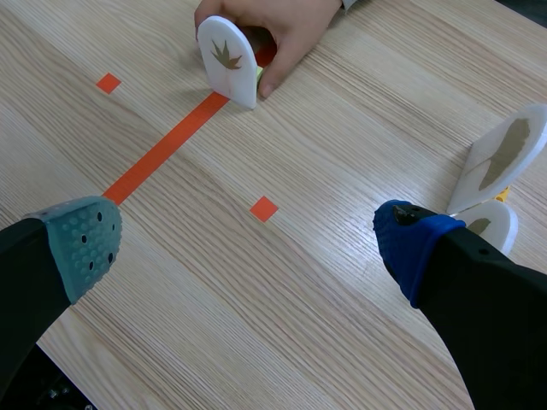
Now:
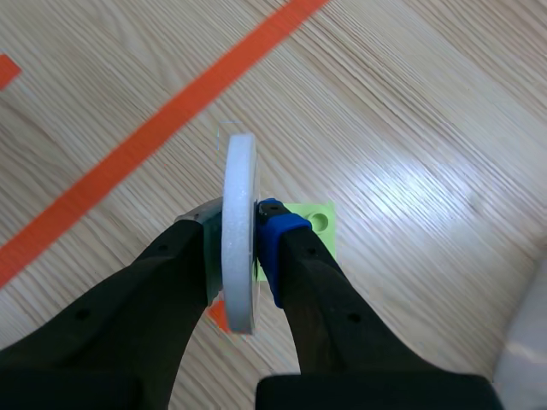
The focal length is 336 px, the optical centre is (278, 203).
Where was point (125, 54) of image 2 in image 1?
[186, 64]
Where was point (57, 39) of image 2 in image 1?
[143, 60]
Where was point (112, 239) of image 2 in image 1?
[188, 170]
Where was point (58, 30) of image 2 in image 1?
[143, 54]
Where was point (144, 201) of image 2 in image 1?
[206, 147]
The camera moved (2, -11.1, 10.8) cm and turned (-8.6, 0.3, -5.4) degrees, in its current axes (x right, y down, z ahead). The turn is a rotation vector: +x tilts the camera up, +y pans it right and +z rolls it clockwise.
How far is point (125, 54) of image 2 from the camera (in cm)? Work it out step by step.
Same point in image 1: (186, 64)
Lens distortion: small
Without the rotation = (186, 64) rotated by (8.6, -0.3, 5.4) degrees = (194, -9)
Disparity in x = 194 - 125 = 69 px
Pixels from centre = 194 - 278 = -84 px
Depth = (focal length * move right - pixels from centre * move ahead) / disparity = (336 * 2 - (-84) * 10.8) / 69 = (672 - (-907.2)) / 69 = 1579.2 / 69 = 22.9 cm
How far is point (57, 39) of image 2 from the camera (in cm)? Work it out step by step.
Same point in image 1: (143, 60)
Lens distortion: small
Without the rotation = (143, 60) rotated by (8.6, -0.3, 5.4) degrees = (147, -18)
Disparity in x = 147 - 57 = 90 px
Pixels from centre = 147 - 278 = -131 px
Depth = (focal length * move right - pixels from centre * move ahead) / disparity = (336 * 2 - (-131) * 10.8) / 90 = (672 - (-1414.8)) / 90 = 2086.8 / 90 = 23.2 cm
